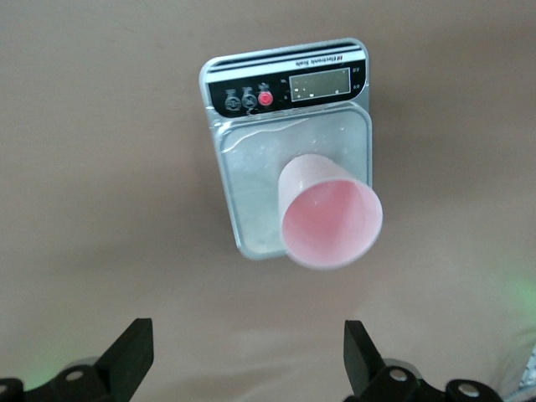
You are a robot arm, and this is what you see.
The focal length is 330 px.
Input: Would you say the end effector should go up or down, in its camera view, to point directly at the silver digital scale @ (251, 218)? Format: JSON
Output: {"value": "up"}
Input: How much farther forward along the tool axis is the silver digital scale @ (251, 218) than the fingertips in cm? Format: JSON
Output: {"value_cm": 16.8}
